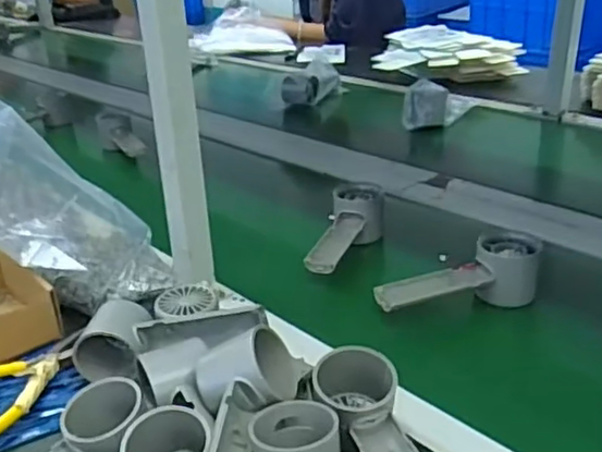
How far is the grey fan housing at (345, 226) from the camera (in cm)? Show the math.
Endpoints: (368, 183), (328, 274)
Real size: about 10.8 cm
Size in the image = sqrt((368 - 328)^2 + (274 - 183)^2) = 99 px
Focal length: about 690 px
Depth = focal length * real size / size in the image = 690 * 10.8 / 99 = 75.3 cm
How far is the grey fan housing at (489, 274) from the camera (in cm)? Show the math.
Endpoints: (374, 287), (537, 280)
Real size: about 15.1 cm
Size in the image = sqrt((537 - 374)^2 + (287 - 280)^2) = 163 px
Depth = focal length * real size / size in the image = 690 * 15.1 / 163 = 63.9 cm
